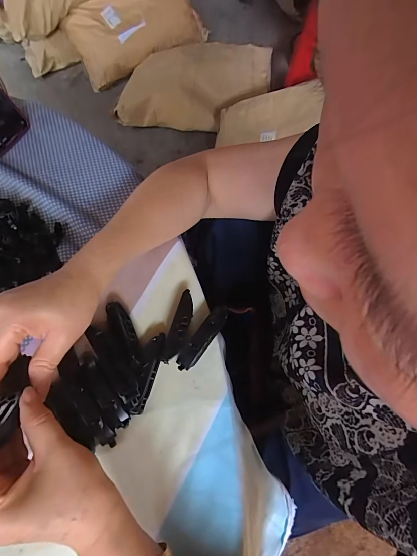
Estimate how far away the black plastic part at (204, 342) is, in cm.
33.6
